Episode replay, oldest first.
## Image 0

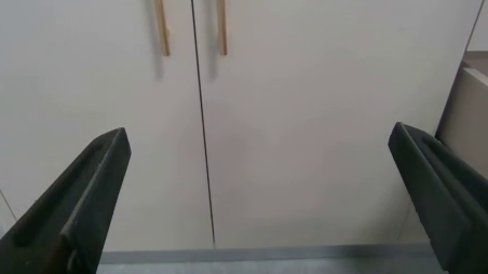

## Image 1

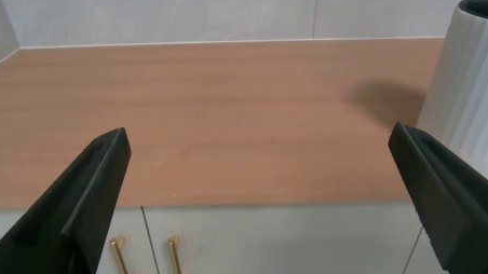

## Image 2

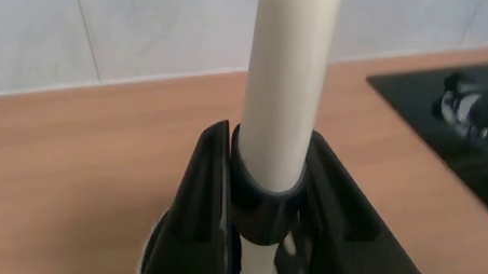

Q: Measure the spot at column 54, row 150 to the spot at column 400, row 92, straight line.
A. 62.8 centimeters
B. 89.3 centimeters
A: A
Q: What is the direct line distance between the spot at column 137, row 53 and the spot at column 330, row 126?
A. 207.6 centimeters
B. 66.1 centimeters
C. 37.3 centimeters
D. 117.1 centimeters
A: C
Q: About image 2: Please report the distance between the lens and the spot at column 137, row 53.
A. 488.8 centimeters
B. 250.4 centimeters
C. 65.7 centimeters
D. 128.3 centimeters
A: C
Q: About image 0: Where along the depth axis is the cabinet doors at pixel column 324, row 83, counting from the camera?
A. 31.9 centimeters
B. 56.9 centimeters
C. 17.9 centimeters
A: B
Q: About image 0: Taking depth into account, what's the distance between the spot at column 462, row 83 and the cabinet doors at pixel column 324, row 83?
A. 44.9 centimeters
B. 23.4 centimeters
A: B
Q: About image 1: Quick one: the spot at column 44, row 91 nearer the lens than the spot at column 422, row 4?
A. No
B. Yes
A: B
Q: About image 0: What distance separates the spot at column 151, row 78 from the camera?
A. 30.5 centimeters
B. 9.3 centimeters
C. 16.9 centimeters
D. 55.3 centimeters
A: D
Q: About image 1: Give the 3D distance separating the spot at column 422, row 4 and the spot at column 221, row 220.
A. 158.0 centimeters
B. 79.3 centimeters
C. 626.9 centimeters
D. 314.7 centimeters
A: B
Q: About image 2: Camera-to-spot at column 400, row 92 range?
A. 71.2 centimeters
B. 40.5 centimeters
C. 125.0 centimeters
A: A
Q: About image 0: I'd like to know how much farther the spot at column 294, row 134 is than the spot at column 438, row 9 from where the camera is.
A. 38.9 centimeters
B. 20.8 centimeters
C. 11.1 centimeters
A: C
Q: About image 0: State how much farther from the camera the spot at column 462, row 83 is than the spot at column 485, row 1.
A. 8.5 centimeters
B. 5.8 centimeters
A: A
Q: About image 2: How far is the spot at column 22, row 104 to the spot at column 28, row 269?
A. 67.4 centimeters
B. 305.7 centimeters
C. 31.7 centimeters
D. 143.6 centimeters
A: C
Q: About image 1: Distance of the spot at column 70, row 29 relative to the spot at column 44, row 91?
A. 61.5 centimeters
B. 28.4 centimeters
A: B
